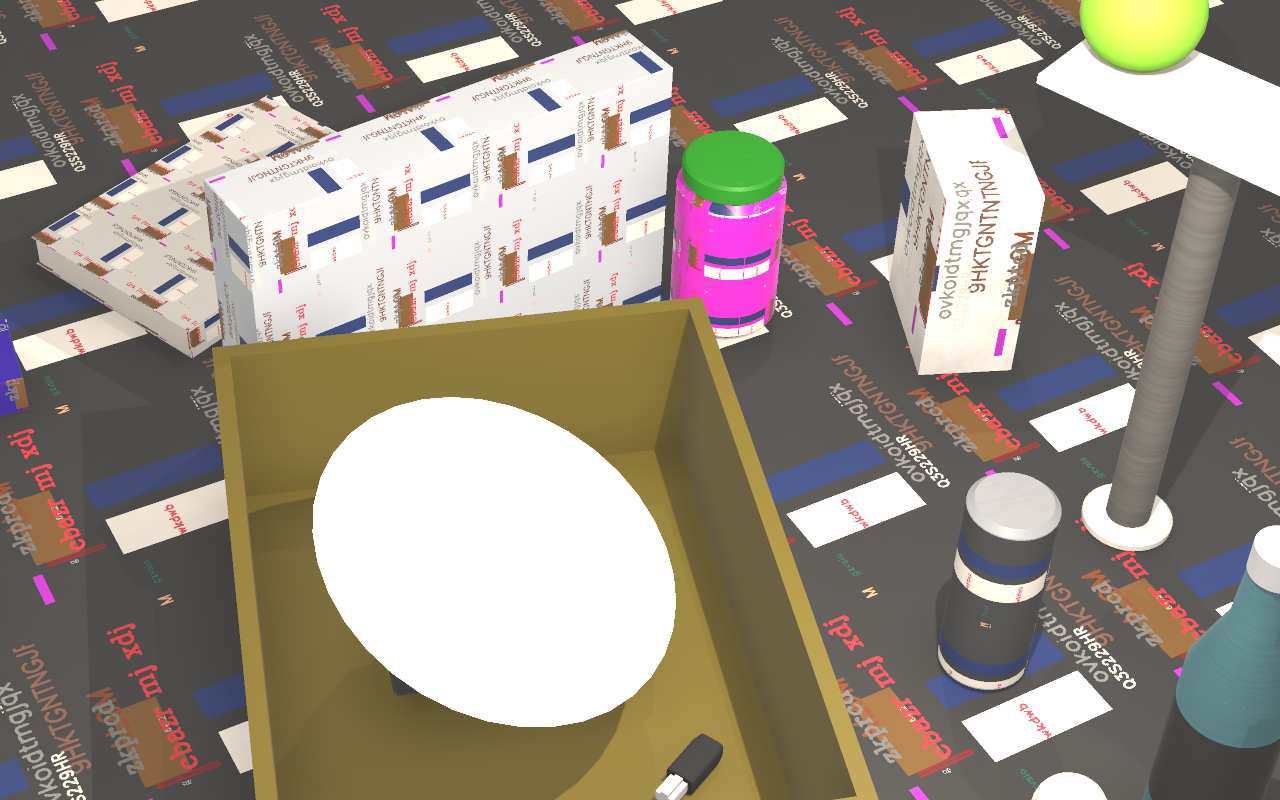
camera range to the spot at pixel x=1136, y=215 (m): 1.66
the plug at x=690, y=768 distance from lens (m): 1.23
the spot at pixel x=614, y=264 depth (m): 1.50
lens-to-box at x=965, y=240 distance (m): 1.44
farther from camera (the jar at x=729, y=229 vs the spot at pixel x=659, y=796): jar at x=729, y=229
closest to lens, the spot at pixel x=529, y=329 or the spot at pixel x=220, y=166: spot at pixel x=529, y=329
